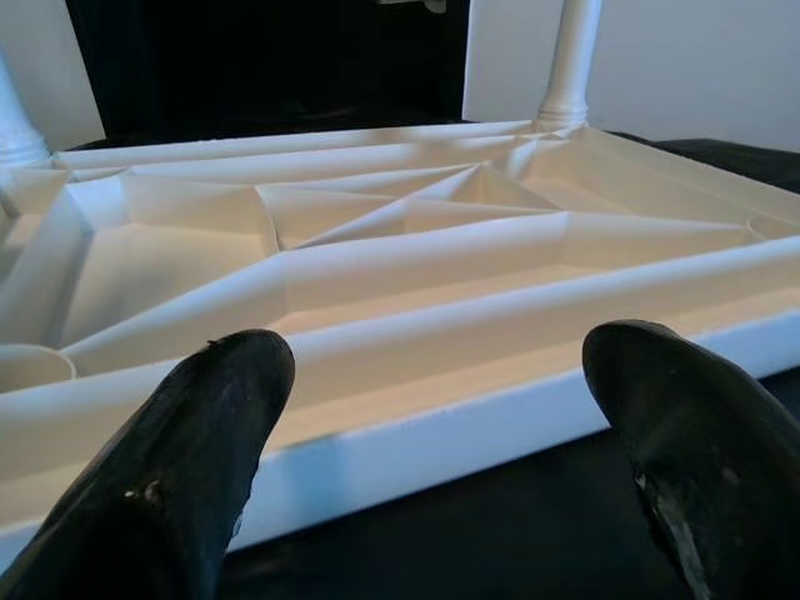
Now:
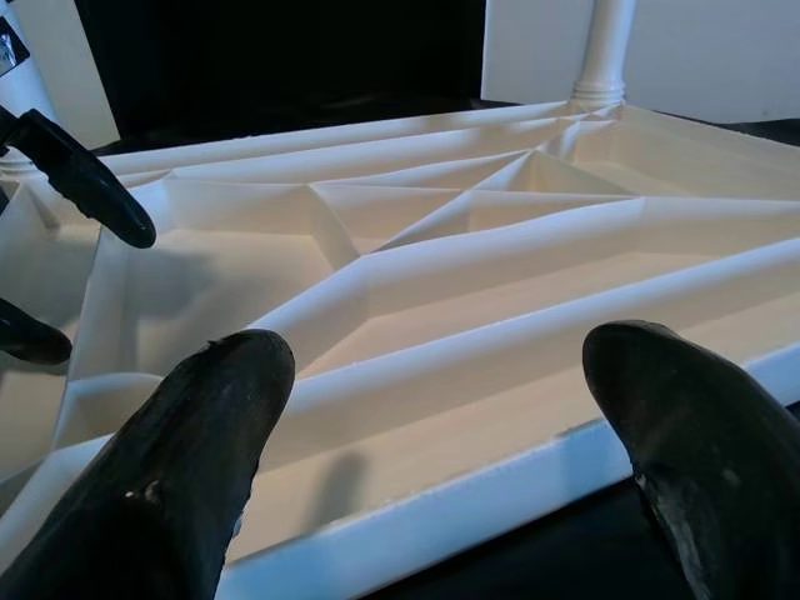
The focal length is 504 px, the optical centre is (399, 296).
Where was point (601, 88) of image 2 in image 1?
[564, 109]
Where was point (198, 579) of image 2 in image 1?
on the gripper
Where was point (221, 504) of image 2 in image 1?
on the gripper
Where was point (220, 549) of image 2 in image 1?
on the gripper
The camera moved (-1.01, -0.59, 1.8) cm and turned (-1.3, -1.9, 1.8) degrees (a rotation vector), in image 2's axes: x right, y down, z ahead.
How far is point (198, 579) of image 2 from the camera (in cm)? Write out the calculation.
In image 1: it moves with the camera, so can't triangulate
Estimated depth ≈ 6.2 cm
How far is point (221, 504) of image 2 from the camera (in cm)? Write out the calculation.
In image 1: it moves with the camera, so can't triangulate
Estimated depth ≈ 7.0 cm
